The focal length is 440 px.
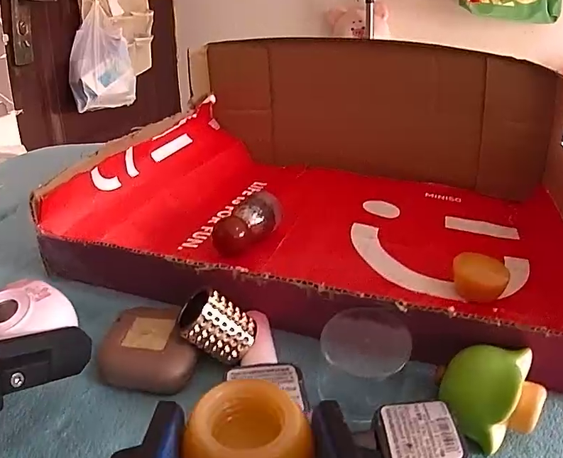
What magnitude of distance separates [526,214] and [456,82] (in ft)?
0.45

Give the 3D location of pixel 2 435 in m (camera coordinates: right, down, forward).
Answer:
(-0.129, 0.091, 0.154)

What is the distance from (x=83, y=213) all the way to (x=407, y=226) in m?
0.25

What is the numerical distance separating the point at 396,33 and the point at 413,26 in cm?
6.1

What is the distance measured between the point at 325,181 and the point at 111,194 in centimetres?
19.9

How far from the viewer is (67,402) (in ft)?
0.58

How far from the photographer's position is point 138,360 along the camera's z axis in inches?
7.25

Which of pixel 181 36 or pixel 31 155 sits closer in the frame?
pixel 31 155

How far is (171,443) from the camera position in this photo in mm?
90

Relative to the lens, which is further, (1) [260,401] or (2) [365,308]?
(2) [365,308]

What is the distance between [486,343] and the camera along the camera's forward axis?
0.17m

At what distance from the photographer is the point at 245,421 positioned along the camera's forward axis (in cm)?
10.5

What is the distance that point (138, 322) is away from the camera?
20.7cm

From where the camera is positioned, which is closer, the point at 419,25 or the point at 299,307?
the point at 299,307

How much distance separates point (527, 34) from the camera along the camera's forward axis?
114.3 centimetres

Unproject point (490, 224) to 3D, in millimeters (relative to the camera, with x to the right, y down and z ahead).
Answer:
(180, -9, 347)

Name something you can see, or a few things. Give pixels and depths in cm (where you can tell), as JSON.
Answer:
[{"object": "cardboard tray", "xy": [316, 236], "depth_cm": 31.4}, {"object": "amber ring-shaped pot", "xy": [249, 443]}]

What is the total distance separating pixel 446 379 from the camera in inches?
6.55
